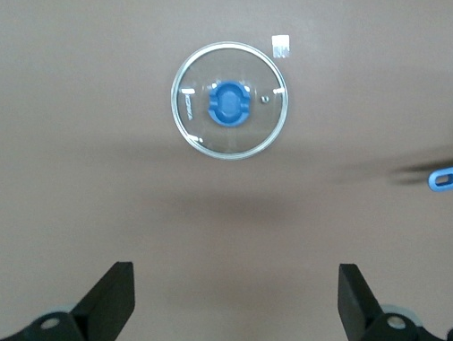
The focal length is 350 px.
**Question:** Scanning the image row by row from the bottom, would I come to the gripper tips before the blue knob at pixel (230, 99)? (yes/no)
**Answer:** yes

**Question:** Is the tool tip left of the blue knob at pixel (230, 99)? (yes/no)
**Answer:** no

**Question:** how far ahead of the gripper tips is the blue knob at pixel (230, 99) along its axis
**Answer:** 0.342 m

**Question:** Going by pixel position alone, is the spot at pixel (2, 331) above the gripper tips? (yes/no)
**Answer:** no

